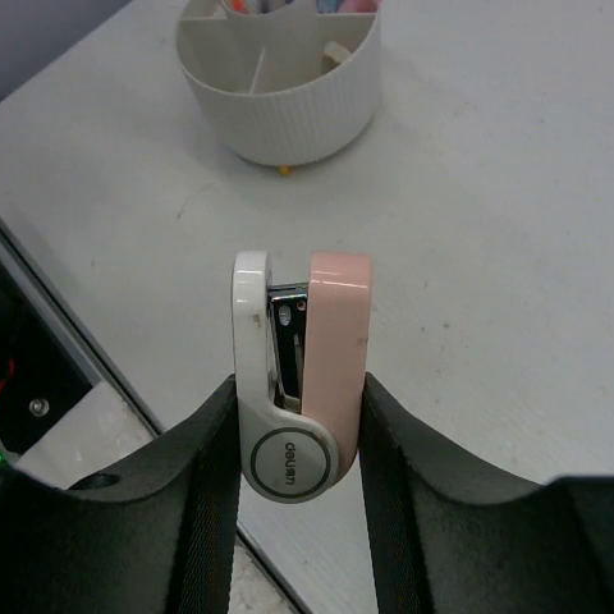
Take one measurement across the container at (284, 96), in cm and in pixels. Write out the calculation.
Physical size: about 14.0 cm
Opposite edges: (188, 83), (380, 83)
Size in the image = 380 - 188 = 192 px
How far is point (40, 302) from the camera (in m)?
0.40
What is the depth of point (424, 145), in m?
0.40
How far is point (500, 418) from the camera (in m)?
0.31
